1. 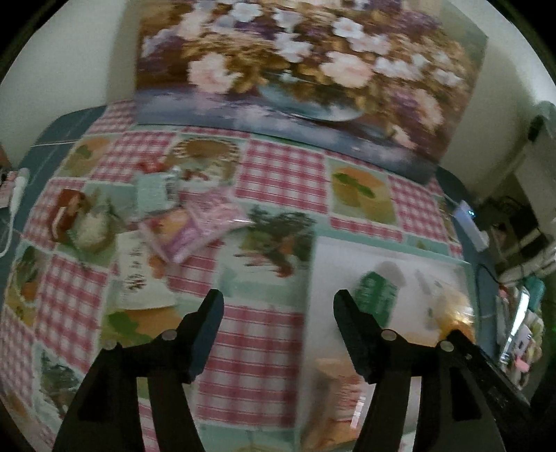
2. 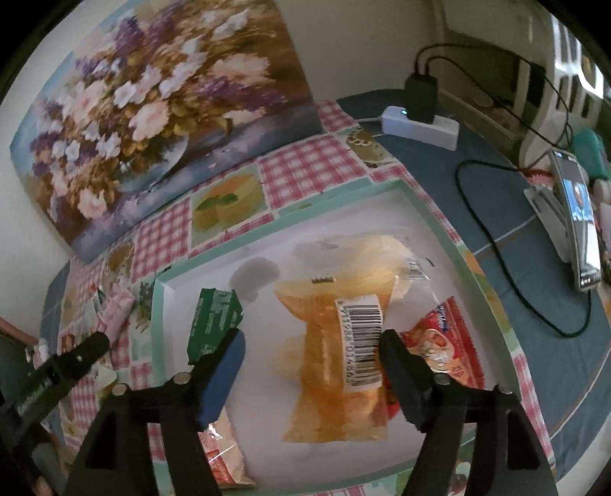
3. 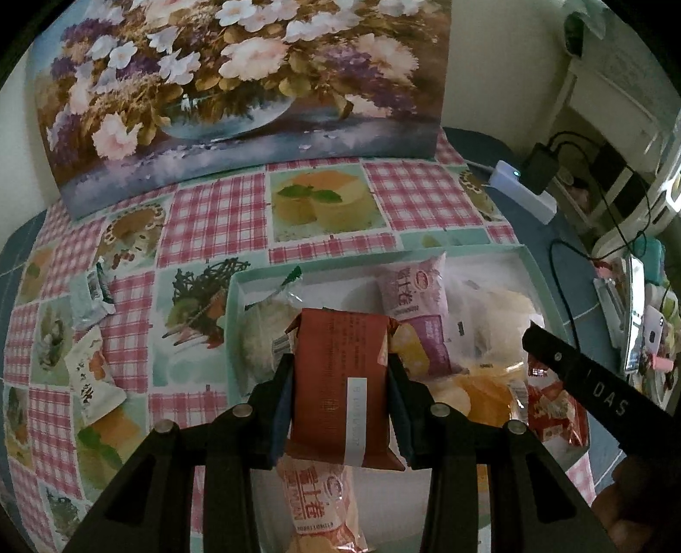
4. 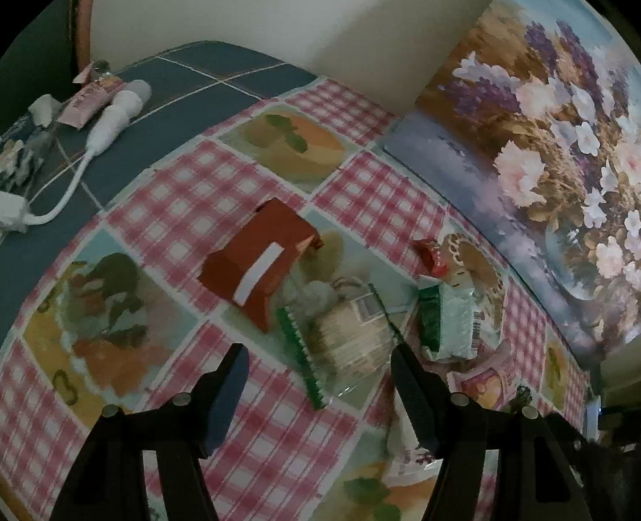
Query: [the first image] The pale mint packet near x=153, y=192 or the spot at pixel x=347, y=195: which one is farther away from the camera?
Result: The spot at pixel x=347, y=195 is deeper.
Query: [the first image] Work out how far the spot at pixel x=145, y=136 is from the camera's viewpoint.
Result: About 28.4 cm from the camera.
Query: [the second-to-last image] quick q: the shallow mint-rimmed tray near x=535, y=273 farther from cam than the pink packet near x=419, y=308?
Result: yes
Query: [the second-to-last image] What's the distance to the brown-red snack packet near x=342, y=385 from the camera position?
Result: Looks like 9.6 cm.
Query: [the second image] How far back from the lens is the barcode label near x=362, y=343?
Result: Depth: 11.1 cm.
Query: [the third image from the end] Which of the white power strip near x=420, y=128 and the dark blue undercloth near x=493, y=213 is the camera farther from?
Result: Looks like the white power strip.
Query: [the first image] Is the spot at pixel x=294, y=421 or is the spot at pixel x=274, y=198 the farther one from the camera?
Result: That's the spot at pixel x=274, y=198.
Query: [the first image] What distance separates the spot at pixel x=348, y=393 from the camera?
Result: Approximately 13.4 cm.
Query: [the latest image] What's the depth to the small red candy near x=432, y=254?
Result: About 21.9 cm.
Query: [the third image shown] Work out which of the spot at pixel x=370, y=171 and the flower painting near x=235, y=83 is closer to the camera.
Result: The flower painting near x=235, y=83 is nearer.
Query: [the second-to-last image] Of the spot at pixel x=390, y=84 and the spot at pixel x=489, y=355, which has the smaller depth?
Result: The spot at pixel x=489, y=355 is closest.
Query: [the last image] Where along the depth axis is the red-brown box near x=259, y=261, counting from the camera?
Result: I'd estimate 15.3 cm.
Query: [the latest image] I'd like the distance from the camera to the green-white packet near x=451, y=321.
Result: Around 17.9 cm.
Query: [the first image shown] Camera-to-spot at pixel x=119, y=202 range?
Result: The spot at pixel x=119, y=202 sits about 22.1 cm away.
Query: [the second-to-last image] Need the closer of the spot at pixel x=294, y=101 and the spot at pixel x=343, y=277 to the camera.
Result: It's the spot at pixel x=343, y=277.
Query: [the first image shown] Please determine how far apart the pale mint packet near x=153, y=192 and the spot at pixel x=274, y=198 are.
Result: 14.7 cm
